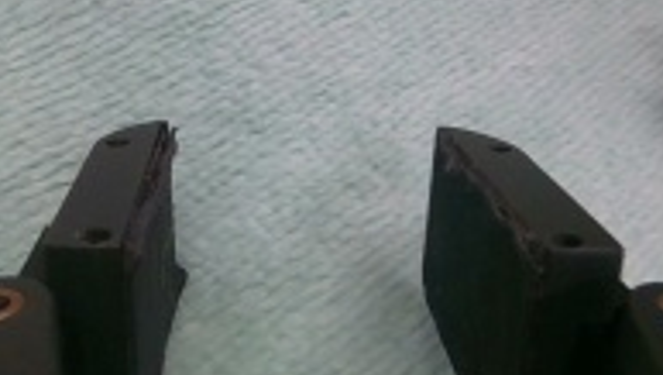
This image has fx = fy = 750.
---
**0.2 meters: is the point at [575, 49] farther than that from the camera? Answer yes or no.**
No.

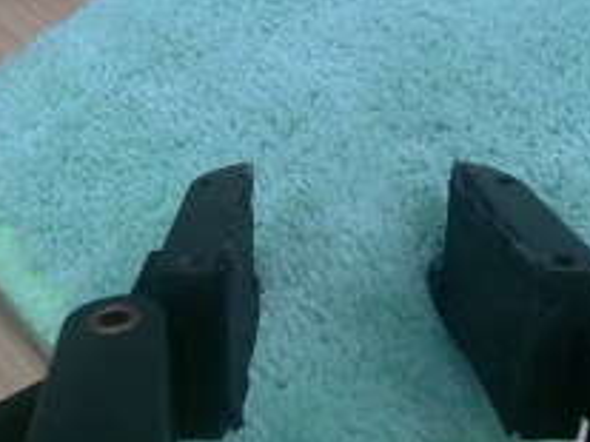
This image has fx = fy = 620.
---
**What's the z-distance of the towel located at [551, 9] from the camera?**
Roughly 0.125 meters.

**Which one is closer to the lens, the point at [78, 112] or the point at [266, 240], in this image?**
The point at [266, 240].

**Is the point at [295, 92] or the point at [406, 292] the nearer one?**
The point at [406, 292].

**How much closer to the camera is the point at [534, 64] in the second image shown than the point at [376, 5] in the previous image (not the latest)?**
0.030 meters.

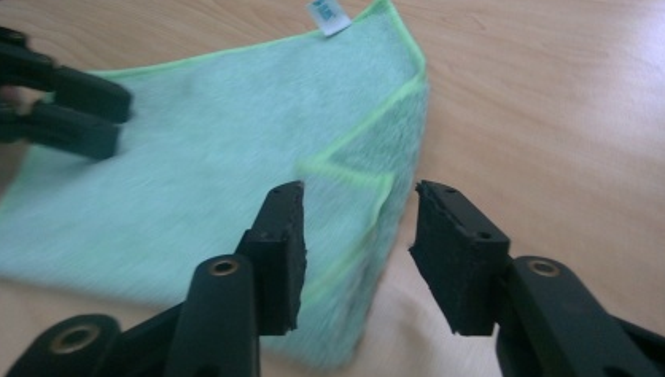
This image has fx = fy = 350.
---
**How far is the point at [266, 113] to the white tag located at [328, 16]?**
Roughly 0.111 meters.

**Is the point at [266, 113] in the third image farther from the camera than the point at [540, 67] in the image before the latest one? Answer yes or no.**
Yes.

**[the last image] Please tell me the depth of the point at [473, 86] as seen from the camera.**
Roughly 0.203 meters.

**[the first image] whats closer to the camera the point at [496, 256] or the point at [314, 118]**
The point at [496, 256].

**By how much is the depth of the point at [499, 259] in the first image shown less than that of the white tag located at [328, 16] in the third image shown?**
0.190 meters.

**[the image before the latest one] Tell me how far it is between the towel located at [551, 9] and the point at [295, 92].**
Roughly 0.057 meters.

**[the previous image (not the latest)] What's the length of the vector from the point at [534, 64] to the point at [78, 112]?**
Roughly 0.088 meters.

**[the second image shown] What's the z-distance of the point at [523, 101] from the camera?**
Roughly 0.111 meters.

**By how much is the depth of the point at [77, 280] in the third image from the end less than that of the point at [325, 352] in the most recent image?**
0.056 meters.

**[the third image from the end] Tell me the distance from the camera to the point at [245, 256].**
Roughly 0.113 meters.

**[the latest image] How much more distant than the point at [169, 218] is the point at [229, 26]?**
Roughly 0.106 meters.

